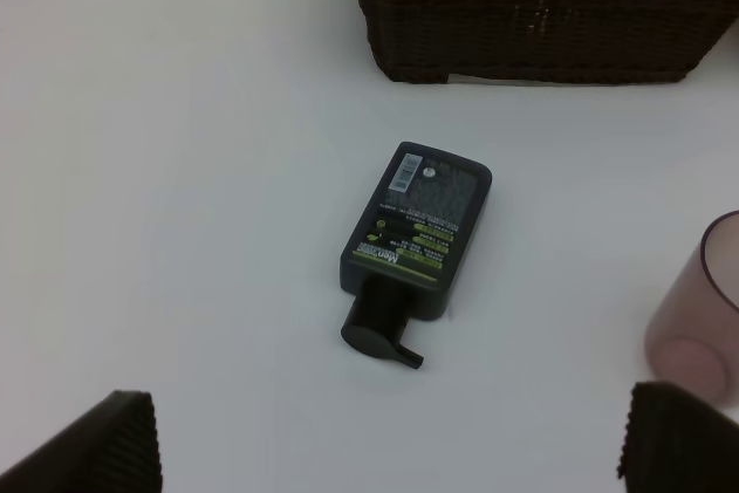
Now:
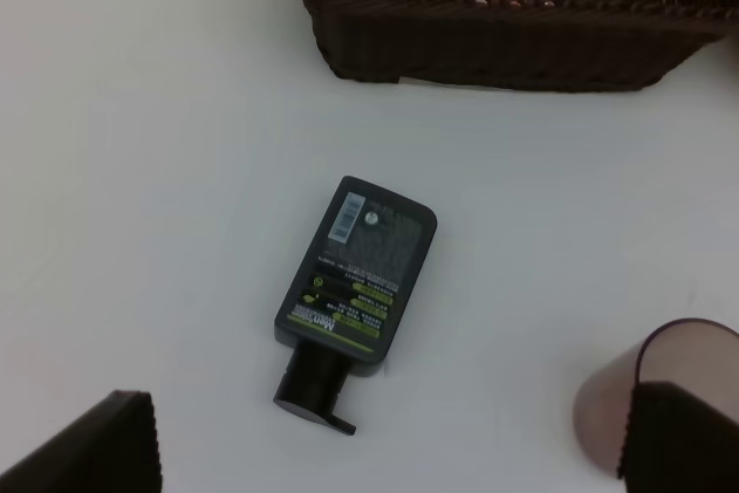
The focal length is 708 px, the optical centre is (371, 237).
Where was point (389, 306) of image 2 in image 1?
[450, 242]
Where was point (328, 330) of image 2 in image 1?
[392, 263]
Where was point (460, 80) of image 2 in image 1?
[505, 75]
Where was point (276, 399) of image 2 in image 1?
[344, 329]
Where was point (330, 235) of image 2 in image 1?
[391, 187]
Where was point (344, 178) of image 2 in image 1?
[402, 143]
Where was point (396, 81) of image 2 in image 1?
[445, 80]
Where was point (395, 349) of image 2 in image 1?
[458, 298]
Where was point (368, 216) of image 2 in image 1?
[425, 170]
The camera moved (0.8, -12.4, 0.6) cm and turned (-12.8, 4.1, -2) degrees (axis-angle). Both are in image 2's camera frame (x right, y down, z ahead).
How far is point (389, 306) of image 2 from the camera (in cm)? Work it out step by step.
Match in image 1: (450, 242)
Lens distortion: small
With the camera's turn undone = (450, 242) rotated by (12.8, -4.1, 2) degrees = (403, 84)
Parallax in y = 84 − 306 = -222 px
Pixels from centre = 84 − 237 = -153 px
Depth = (focal length × move down − pixels from centre × move ahead) ÷ parallax = (708 × (-12.4) − (-153) × 0.6) ÷ (-222) = (-8779.2 − (-91.8)) ÷ (-222) = -8687.4 ÷ (-222) = 39.1 cm
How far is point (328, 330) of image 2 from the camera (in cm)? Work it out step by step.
Match in image 1: (392, 263)
Lens distortion: small
With the camera's turn undone = (392, 263) rotated by (12.8, -4.1, 2) degrees = (343, 103)
Parallax in y = 103 − 330 = -227 px
Pixels from centre = 103 − 237 = -134 px
Depth = (focal length × move down − pixels from centre × move ahead) ÷ parallax = (708 × (-12.4) − (-134) × 0.6) ÷ (-227) = (-8779.2 − (-80.4)) ÷ (-227) = -8698.8 ÷ (-227) = 38.3 cm
